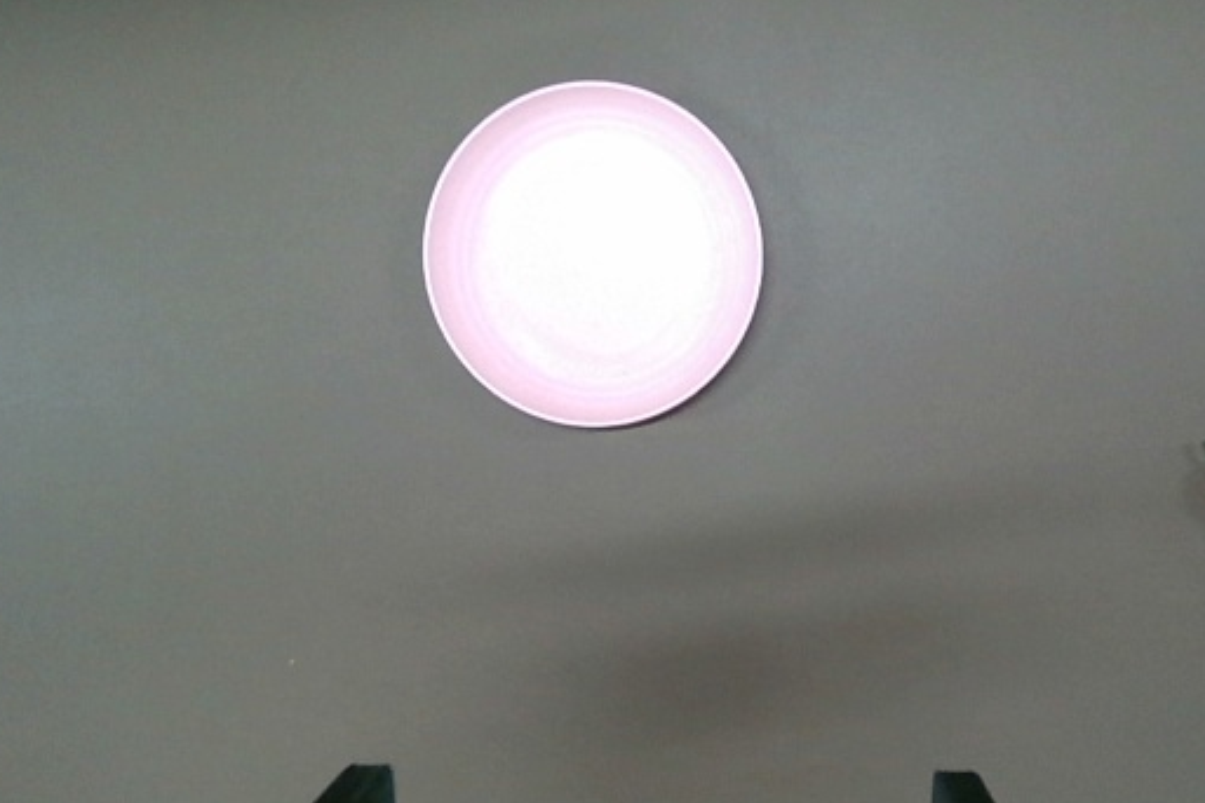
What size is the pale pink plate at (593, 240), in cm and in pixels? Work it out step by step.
Actual size ≈ 19.7 cm
Opposite edges: (591, 83), (591, 426)
Apparent size = 426 − 83 = 343 px
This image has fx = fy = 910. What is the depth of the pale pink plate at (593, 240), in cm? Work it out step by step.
Depth = focal length × actual size / apparent size = 910 × 19.7 / 343 = 52.3 cm
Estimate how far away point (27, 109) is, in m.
0.550
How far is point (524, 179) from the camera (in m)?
0.537
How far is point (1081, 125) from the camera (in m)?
0.534
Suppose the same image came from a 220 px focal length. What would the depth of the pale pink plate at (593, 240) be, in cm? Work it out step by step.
Depth = focal length × actual size / apparent size = 220 × 19.7 / 343 = 12.6 cm
